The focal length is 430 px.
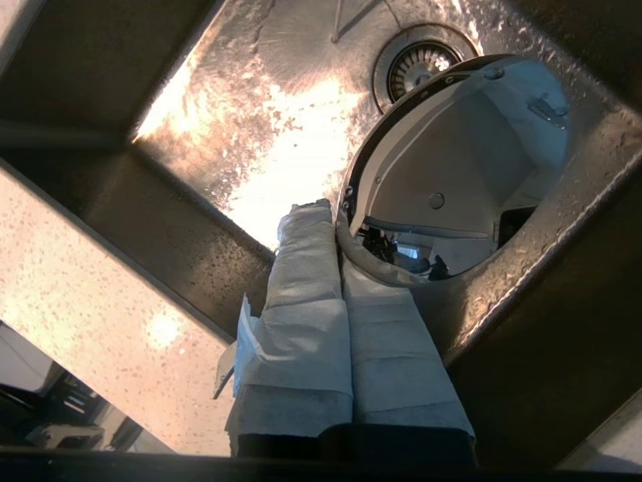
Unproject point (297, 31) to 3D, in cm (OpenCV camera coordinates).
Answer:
(-2.7, -23.1, 47.1)

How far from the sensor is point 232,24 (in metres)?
0.473

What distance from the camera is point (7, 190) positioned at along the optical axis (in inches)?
12.20

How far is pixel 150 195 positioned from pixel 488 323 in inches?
15.83

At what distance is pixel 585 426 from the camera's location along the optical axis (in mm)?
338

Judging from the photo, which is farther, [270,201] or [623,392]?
[270,201]

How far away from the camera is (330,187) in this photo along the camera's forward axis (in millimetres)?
496

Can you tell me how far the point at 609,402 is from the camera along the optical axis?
335 millimetres

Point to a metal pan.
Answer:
(463,168)

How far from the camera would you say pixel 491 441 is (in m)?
0.393

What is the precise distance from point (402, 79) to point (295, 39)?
0.125 meters

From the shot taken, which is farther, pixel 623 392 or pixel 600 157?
pixel 600 157

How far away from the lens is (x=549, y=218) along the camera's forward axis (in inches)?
19.42

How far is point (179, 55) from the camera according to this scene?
474mm

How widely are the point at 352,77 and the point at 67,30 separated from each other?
0.919ft

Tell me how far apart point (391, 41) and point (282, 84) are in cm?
12.5

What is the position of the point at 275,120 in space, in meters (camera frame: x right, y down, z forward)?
(-0.052, -0.137, 0.485)
